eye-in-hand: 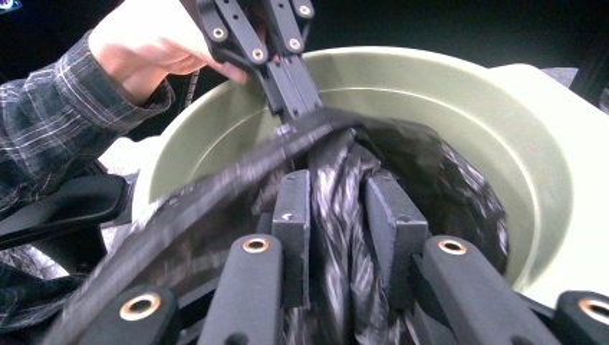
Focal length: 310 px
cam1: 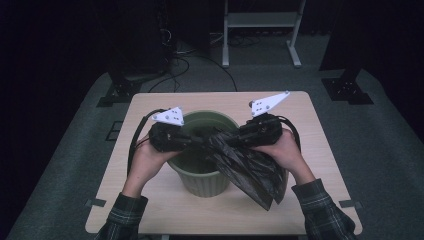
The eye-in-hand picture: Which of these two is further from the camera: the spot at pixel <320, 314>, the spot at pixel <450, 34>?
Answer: The spot at pixel <450, 34>.
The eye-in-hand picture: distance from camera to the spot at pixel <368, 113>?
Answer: 26.0 cm.
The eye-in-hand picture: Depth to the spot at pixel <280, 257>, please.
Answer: 6.7 cm.
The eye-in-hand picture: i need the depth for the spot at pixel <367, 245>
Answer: 9.0 cm.
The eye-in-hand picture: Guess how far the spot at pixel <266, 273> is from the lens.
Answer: 6.2 cm.
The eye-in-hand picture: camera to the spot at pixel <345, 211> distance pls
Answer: 9.2 cm.
